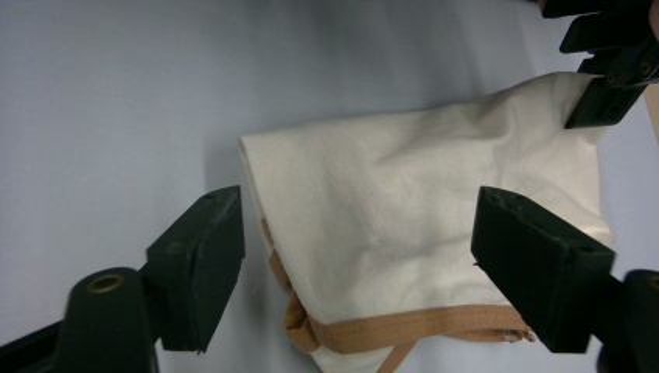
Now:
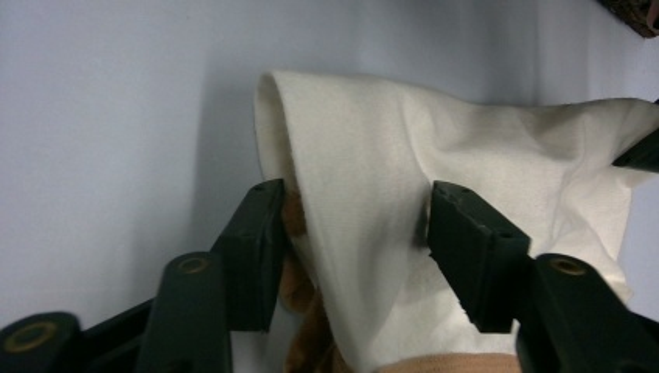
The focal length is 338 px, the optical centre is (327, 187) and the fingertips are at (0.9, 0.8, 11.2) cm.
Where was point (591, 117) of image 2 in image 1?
[518, 97]
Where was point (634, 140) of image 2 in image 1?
[572, 104]
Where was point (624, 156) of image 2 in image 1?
[570, 119]
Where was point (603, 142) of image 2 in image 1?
[540, 113]
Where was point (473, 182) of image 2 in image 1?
[418, 172]
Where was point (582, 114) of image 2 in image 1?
[509, 97]
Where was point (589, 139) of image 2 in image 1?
[521, 115]
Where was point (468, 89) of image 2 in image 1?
[407, 98]
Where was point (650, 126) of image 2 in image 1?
[578, 90]
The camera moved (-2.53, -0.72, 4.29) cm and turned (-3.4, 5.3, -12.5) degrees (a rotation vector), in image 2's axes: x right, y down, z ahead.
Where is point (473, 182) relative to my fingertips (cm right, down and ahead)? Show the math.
In image 1: (418, 172)
Lens distortion: small
Corrected for the turn = (418, 172) rotated by (3.4, -5.3, 12.5) degrees = (389, 169)
Shift in x = 389 - 473 = -84 px
Pixels from centre = 389 - 327 = 62 px
Depth = (focal length · move right - pixels from centre · move ahead) / shift = (338 · (-2.53) - 62 · 4.29) / (-84) = (-855.14 - 265.98) / (-84) = -1121.12 / (-84) = 13.3 cm
Right of the camera = (x - centre x) · depth / focal length = (473 - 327) · 13.3 / 338 = 5.7 cm
Down from the camera = (y - centre y) · depth / focal length = (182 - 187) · 13.3 / 338 = -0.2 cm
Offset = (right, down, depth) - fingertips = (5.7, -0.2, 13.3) - (0.9, 0.8, 11.2) = (4.8, -1.0, 2.1) cm
Between the fingers? no
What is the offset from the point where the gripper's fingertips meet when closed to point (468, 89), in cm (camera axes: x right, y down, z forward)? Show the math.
In image 1: (407, 98)
Lens distortion: small
Corrected for the turn = (407, 98) rotated by (3.4, -5.3, 12.5) degrees = (395, 94)
Shift in x = 395 - 468 = -73 px
Pixels from centre = 395 - 327 = 68 px
Depth = (focal length · move right - pixels from centre · move ahead) / shift = (338 · (-2.53) - 68 · 4.29) / (-73) = (-855.14 - 291.72) / (-73) = -1146.86 / (-73) = 15.7 cm
Right of the camera = (x - centre x) · depth / focal length = (468 - 327) · 15.7 / 338 = 6.5 cm
Down from the camera = (y - centre y) · depth / focal length = (89 - 187) · 15.7 / 338 = -4.6 cm
Offset = (right, down, depth) - fingertips = (6.5, -4.6, 15.7) - (0.9, 0.8, 11.2) = (5.6, -5.4, 4.5) cm
Between the fingers? no
